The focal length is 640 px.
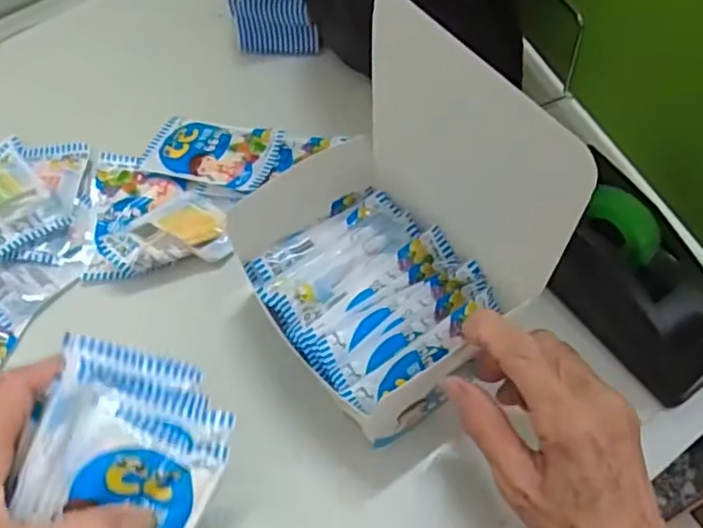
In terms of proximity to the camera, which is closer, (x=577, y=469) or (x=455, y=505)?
(x=577, y=469)

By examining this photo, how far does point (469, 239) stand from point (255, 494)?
193 mm

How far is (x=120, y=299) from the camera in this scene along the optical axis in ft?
1.493

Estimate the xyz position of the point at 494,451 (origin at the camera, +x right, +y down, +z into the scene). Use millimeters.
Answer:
(68, 89, 303)

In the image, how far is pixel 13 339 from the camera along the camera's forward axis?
441 millimetres

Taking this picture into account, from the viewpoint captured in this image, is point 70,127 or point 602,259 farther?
point 70,127

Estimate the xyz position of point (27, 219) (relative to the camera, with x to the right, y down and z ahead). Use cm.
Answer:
(-22.4, -3.1, 45.6)

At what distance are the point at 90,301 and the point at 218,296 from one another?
90mm

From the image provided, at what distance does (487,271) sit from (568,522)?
5.73 inches

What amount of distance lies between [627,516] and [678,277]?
0.149 meters

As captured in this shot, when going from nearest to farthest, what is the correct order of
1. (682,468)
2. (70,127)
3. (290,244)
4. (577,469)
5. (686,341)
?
(577,469), (686,341), (290,244), (70,127), (682,468)

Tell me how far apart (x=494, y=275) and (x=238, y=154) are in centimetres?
22.6

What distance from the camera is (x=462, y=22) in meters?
0.416

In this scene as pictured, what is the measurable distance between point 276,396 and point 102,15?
1.385 ft

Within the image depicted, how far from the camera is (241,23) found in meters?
0.532

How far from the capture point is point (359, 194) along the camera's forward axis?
436 millimetres

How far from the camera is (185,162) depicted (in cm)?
49.1

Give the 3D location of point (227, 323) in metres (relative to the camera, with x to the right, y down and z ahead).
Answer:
(-0.082, 0.040, 0.435)

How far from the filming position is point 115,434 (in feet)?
0.952

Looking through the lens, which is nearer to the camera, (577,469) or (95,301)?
(577,469)

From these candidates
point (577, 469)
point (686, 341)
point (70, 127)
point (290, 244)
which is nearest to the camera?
point (577, 469)

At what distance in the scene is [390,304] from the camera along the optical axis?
376 mm

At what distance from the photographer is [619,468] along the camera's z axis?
280mm
